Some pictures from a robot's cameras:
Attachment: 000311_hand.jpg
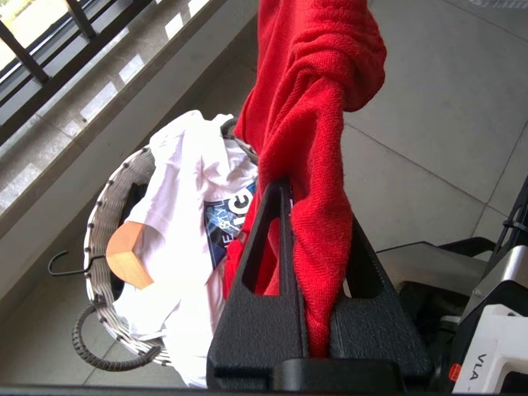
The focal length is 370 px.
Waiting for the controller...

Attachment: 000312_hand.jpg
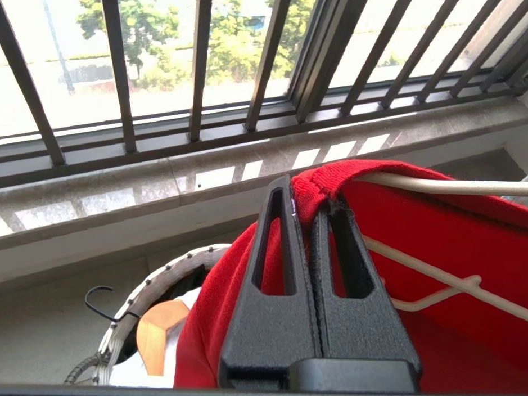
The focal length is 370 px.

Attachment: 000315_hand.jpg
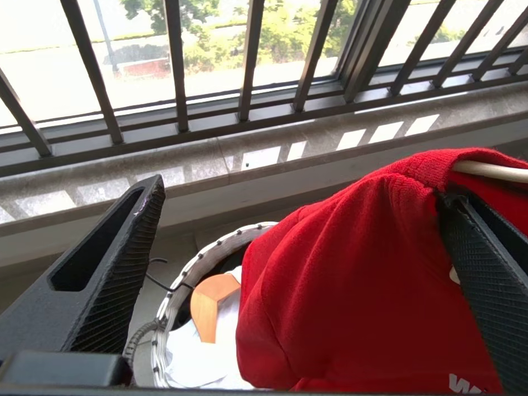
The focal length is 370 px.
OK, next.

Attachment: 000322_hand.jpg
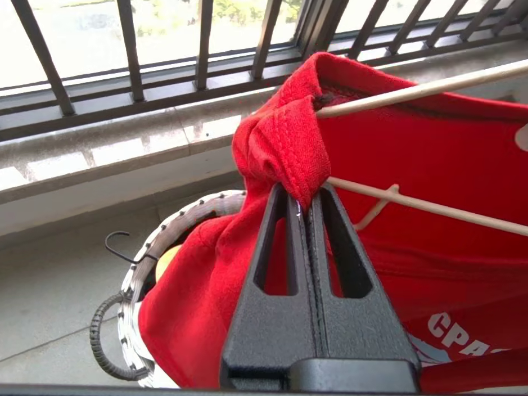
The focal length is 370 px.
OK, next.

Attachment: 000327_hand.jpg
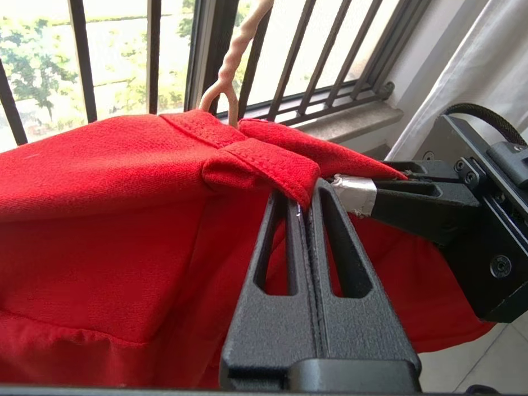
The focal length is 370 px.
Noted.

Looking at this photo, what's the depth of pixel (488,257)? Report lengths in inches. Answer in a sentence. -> Relative to the camera, pixel (488,257) sits at a depth of 5.9 in.
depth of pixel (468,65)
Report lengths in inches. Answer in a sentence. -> Pixel (468,65) has a depth from the camera of 27.6 in.
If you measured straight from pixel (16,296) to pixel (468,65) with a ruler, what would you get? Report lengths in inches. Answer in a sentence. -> A string stretched from pixel (16,296) to pixel (468,65) would measure 31.6 in.
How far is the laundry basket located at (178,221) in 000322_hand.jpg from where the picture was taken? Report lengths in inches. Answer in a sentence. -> Seen from the camera, the laundry basket located at (178,221) in 000322_hand.jpg lies at a depth of 25.4 in.
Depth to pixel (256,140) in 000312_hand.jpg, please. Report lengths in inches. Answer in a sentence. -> The range from the camera to pixel (256,140) in 000312_hand.jpg is 32.7 in.
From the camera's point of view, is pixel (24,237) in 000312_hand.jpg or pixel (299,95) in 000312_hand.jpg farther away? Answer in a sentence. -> Comparing pixel (24,237) in 000312_hand.jpg and pixel (299,95) in 000312_hand.jpg, the more distant object is pixel (299,95) in 000312_hand.jpg.
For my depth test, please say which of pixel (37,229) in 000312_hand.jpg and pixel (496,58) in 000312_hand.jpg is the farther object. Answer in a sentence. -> In terms of distance to the camera, between pixel (37,229) in 000312_hand.jpg and pixel (496,58) in 000312_hand.jpg the larger belongs to pixel (496,58) in 000312_hand.jpg.
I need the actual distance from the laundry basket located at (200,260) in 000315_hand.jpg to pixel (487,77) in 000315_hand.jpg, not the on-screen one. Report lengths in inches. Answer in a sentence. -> Measured point to point, the laundry basket located at (200,260) in 000315_hand.jpg and pixel (487,77) in 000315_hand.jpg are 34.6 in apart.
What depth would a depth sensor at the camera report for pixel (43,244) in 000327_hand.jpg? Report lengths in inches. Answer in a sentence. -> The depth of pixel (43,244) in 000327_hand.jpg is 5.4 in.
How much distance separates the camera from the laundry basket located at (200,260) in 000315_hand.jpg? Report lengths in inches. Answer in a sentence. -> The laundry basket located at (200,260) in 000315_hand.jpg sits 24.8 in from the camera.
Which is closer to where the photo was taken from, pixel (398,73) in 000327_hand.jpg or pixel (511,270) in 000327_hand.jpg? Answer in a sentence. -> Weighing pixel (398,73) in 000327_hand.jpg against pixel (511,270) in 000327_hand.jpg for camera distance, the nearer is pixel (511,270) in 000327_hand.jpg.
